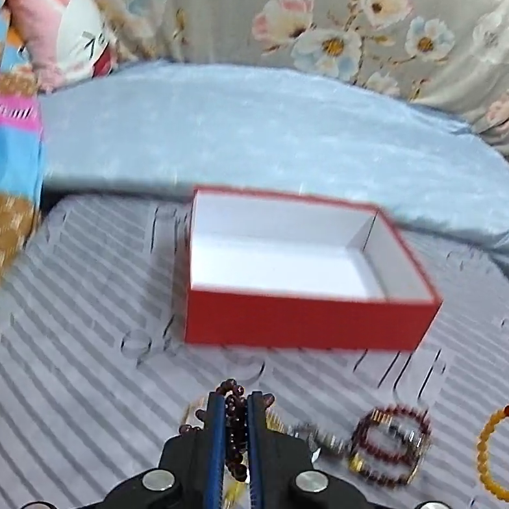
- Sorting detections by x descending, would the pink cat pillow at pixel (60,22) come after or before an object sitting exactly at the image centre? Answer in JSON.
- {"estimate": "after"}
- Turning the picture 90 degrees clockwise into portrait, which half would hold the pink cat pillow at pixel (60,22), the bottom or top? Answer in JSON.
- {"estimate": "top"}
